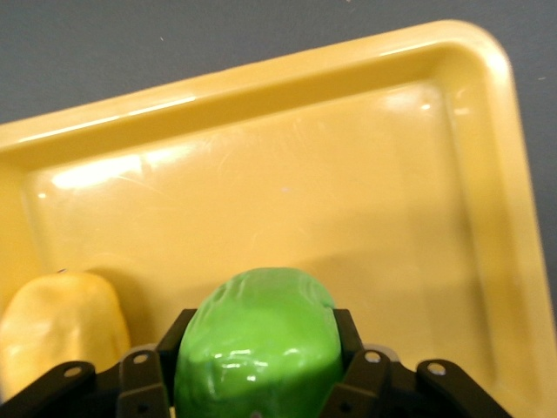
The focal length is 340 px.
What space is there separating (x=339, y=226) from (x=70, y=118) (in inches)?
6.85

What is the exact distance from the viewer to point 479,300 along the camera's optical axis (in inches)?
8.82

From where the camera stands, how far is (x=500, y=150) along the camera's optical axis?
0.19 metres

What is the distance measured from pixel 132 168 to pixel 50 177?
2.17 inches

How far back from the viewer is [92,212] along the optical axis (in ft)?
0.73

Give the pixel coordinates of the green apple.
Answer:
(258, 352)

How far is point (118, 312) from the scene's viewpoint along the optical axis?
194mm

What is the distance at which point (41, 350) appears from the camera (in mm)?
162

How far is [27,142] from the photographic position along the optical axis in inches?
7.65

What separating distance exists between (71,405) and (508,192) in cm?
22.9

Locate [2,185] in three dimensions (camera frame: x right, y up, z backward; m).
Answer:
(-0.175, 0.016, -0.209)

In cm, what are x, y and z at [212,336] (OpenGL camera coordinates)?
(-2.6, -4.8, -12.8)

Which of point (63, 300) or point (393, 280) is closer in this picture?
point (63, 300)

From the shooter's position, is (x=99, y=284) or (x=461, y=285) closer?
(x=99, y=284)

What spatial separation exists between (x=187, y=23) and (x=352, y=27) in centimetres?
10.5

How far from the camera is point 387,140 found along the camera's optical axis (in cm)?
21.8

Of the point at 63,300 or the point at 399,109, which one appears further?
the point at 399,109

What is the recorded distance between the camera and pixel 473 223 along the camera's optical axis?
0.712 ft
